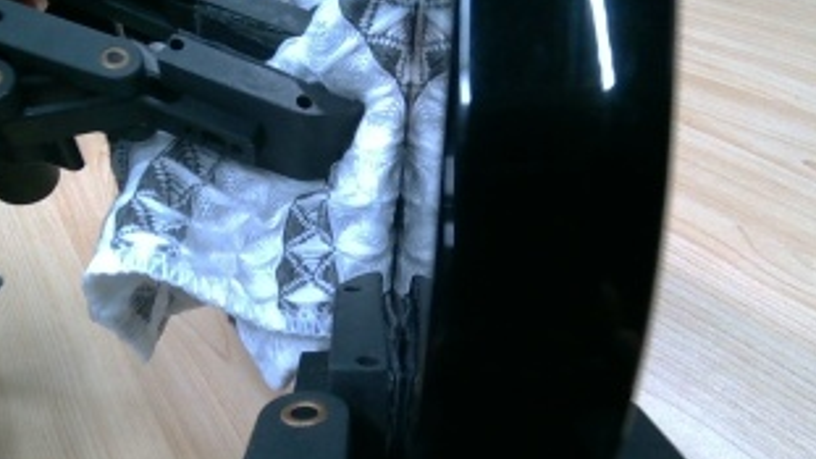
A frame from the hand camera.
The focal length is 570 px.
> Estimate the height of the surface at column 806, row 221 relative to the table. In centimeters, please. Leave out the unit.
0
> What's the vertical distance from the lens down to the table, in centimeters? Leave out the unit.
22
